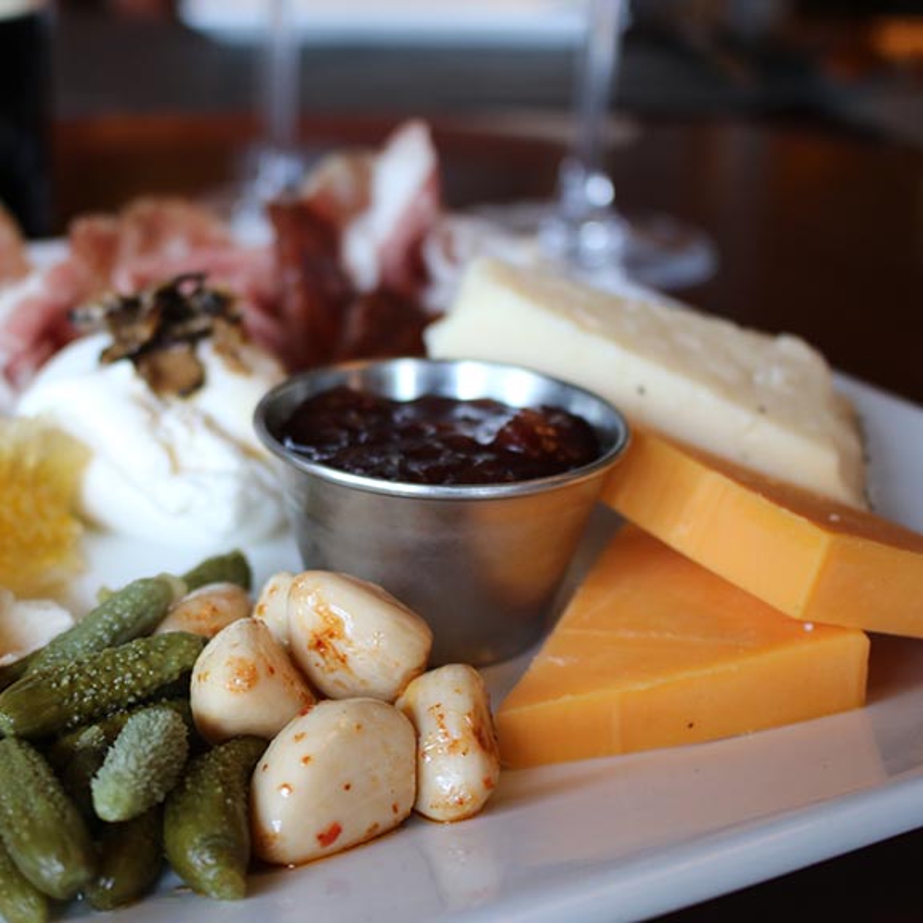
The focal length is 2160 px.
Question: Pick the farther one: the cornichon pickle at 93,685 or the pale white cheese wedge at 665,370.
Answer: The pale white cheese wedge lies farther out.

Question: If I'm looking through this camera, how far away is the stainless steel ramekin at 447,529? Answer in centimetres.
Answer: 35.5 centimetres or so.

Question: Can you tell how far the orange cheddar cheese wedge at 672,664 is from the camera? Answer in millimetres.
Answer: It's 339 millimetres away.

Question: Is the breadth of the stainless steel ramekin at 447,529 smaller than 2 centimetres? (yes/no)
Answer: no

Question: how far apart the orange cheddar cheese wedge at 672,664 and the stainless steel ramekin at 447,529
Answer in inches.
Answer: 1.7 inches

